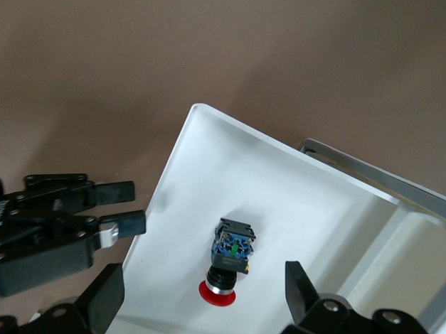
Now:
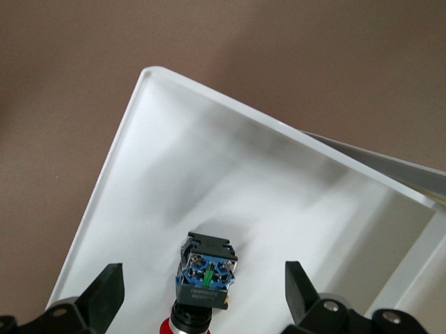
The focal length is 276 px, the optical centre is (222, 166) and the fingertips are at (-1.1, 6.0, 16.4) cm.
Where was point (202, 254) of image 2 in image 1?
[230, 232]
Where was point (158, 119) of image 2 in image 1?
[201, 138]
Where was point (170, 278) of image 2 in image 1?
[207, 250]
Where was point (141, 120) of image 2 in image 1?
[190, 138]
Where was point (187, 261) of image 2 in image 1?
[220, 237]
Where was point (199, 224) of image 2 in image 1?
[228, 212]
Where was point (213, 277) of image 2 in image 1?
[238, 249]
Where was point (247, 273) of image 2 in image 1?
[264, 250]
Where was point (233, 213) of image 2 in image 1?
[254, 205]
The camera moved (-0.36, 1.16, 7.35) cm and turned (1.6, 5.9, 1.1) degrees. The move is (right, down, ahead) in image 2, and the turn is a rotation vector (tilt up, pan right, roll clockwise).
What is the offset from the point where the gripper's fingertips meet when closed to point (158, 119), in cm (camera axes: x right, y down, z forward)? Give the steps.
In image 1: (201, 138)
Lens distortion: small
Without the rotation = (201, 138) rotated by (-1.6, -5.9, -1.1) degrees = (172, 146)
Parallax in y = 146 - 119 = 27 px
Pixels from centre = 146 - 166 = -20 px
Depth = (focal length * move down - pixels from centre * move ahead) / parallax = (276 * 1.16 - (-20) * 7.35) / 27 = (320.16 - (-147)) / 27 = 467.16 / 27 = 17.3 cm
Right of the camera = (x - centre x) * depth / focal length = (158 - 222) * 17.3 / 276 = -4.0 cm
Down from the camera = (y - centre y) * depth / focal length = (119 - 166) * 17.3 / 276 = -2.9 cm
Offset = (right, down, depth) - fingertips = (-4.0, -2.9, 17.3) - (-1.1, 6.0, 16.4) = (-2.9, -8.9, 0.9) cm
Between the fingers? no
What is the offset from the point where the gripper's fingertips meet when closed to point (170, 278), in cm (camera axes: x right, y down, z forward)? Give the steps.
In image 1: (207, 250)
Lens distortion: small
Without the rotation = (207, 250) rotated by (-1.6, -5.9, -1.1) degrees = (180, 260)
Parallax in y = 260 - 278 = -18 px
Pixels from centre = 260 - 166 = 94 px
Depth = (focal length * move down - pixels from centre * move ahead) / parallax = (276 * 1.16 - 94 * 7.35) / (-18) = (320.16 - 690.9) / (-18) = -370.74 / (-18) = 20.6 cm
Right of the camera = (x - centre x) * depth / focal length = (170 - 222) * 20.6 / 276 = -3.9 cm
Down from the camera = (y - centre y) * depth / focal length = (278 - 166) * 20.6 / 276 = 8.4 cm
Offset = (right, down, depth) - fingertips = (-3.9, 8.4, 20.6) - (-1.1, 6.0, 16.4) = (-2.8, 2.4, 4.2) cm
Between the fingers? no
